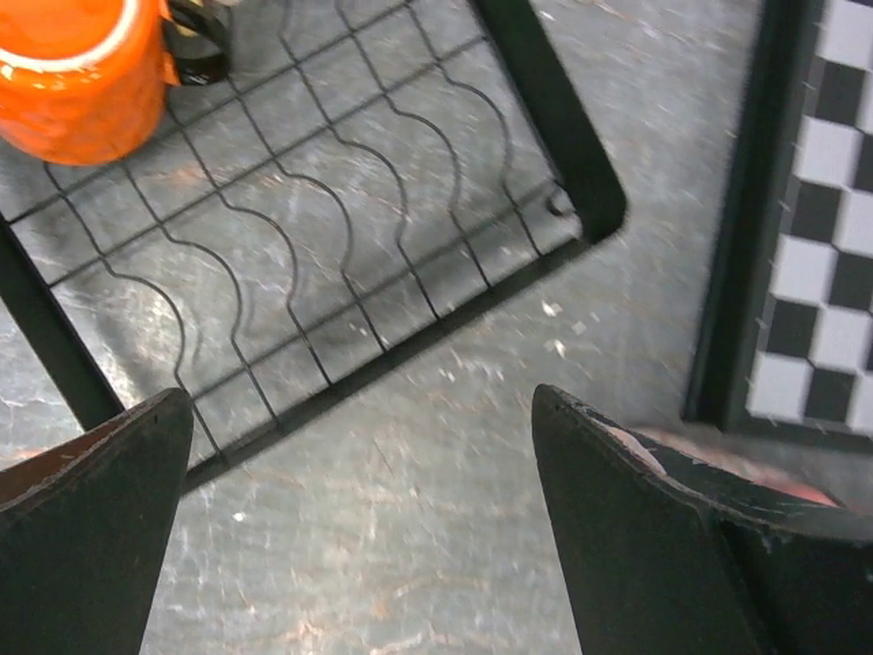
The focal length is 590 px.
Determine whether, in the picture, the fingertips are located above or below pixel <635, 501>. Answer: above
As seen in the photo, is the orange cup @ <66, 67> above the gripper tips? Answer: yes
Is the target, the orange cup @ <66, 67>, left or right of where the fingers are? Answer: left
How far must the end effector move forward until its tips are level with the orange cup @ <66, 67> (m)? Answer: 0.135 m
